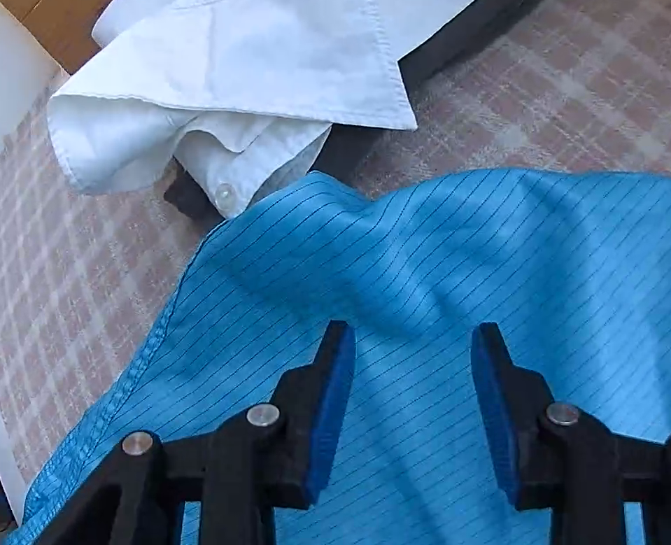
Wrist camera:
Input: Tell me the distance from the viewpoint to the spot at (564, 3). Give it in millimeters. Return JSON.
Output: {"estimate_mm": 159}
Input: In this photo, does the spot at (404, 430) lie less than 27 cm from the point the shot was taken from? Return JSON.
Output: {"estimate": true}
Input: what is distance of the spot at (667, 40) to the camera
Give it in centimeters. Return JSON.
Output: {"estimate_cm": 13.4}
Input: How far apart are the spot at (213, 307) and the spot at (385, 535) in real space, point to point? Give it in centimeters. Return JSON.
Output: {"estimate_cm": 10.3}
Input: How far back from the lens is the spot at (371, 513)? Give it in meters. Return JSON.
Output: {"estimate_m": 0.138}
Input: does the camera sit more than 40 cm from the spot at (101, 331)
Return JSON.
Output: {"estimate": false}
